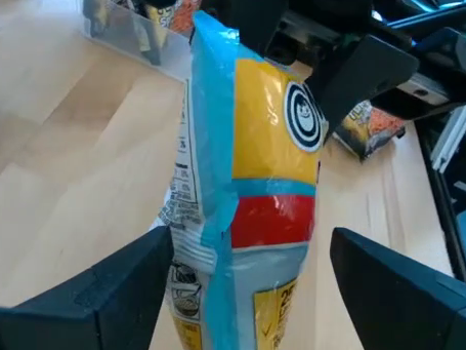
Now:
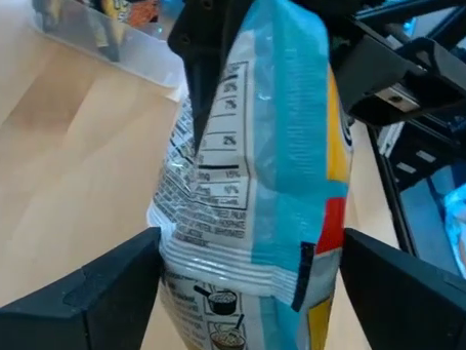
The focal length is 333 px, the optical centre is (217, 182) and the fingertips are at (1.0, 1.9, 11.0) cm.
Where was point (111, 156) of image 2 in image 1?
[144, 155]
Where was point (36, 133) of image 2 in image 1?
[76, 130]
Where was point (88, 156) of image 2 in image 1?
[123, 154]
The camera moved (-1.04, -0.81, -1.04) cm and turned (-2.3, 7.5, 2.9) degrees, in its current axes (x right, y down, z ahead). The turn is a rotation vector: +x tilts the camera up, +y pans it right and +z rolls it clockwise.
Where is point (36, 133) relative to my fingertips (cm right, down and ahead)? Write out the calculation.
In image 1: (76, 130)
Lens distortion: small
Without the rotation = (76, 130) rotated by (2.3, -7.5, -2.9) degrees = (17, 121)
Shift in x = 17 - 36 = -19 px
Pixels from centre = 17 - 217 = -200 px
Depth = (focal length * move right - pixels from centre * move ahead) / shift = (333 * (-1.04) - (-200) * (-1.04)) / (-19) = (-346.32 - 208) / (-19) = -554.32 / (-19) = 29.2 cm
Right of the camera ~ -16.1 cm
Down from the camera ~ -4.3 cm
Offset = (right, down, depth) - fingertips = (-16.1, -4.3, 29.2) - (1.0, 1.9, 11.0) = (-17.1, -6.2, 18.2) cm
Between the fingers? no
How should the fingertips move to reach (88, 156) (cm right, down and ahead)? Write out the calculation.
In image 1: (123, 154)
Lens distortion: small
Without the rotation = (123, 154) rotated by (2.3, -7.5, -2.9) degrees = (72, 145)
Shift in x = 72 - 88 = -16 px
Pixels from centre = 72 - 217 = -145 px
Depth = (focal length * move right - pixels from centre * move ahead) / shift = (333 * (-1.04) - (-145) * (-1.04)) / (-16) = (-346.32 - 150.8) / (-16) = -497.12 / (-16) = 31.1 cm
Right of the camera ~ -12.2 cm
Down from the camera ~ -2.4 cm
Offset = (right, down, depth) - fingertips = (-12.2, -2.4, 31.1) - (1.0, 1.9, 11.0) = (-13.2, -4.3, 20.1) cm
Between the fingers? no
